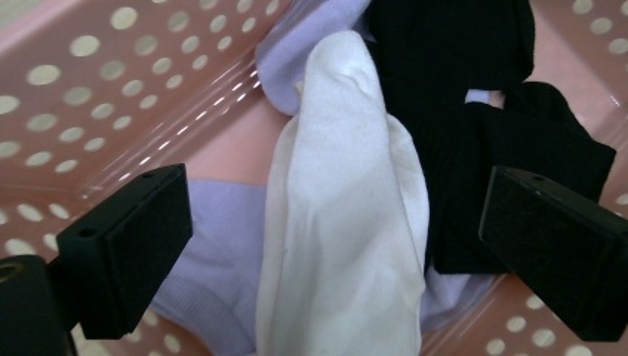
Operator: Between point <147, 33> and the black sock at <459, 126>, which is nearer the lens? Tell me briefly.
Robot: Of the black sock at <459, 126> and point <147, 33>, the shallower in depth is point <147, 33>.
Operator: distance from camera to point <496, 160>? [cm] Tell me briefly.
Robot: Seen from the camera, point <496, 160> lies at a depth of 15.6 centimetres.
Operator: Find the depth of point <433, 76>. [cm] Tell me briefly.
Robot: Seen from the camera, point <433, 76> lies at a depth of 15.9 centimetres.
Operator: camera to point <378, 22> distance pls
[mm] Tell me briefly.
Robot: The distance from the camera to point <378, 22> is 156 millimetres.
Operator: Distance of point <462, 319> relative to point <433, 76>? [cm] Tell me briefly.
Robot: The straight-line distance between point <433, 76> and point <462, 319> is 12.7 centimetres.
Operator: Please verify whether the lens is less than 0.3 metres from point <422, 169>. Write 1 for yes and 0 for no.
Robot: 1
